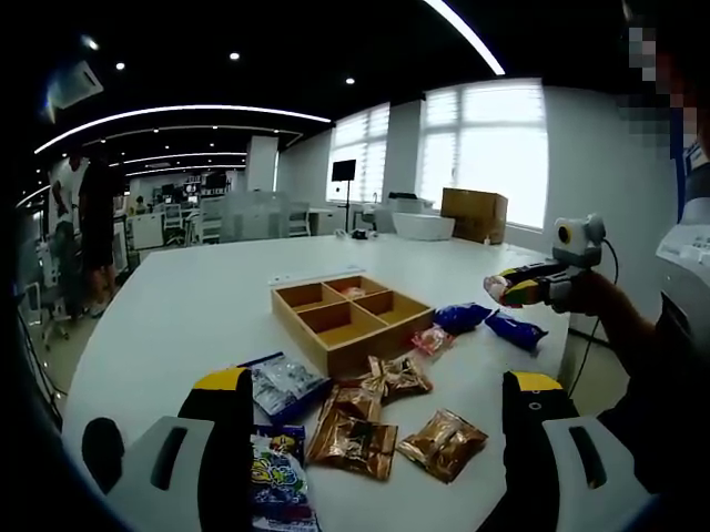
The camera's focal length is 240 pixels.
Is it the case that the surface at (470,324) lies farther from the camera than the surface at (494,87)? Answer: no
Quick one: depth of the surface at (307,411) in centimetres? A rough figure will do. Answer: approximately 21 cm
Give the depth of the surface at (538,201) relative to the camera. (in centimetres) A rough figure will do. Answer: approximately 192 cm
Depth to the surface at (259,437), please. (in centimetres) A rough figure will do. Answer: approximately 15 cm
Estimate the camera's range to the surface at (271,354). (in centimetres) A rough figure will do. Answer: approximately 29 cm
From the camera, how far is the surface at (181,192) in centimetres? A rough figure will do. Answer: approximately 427 cm
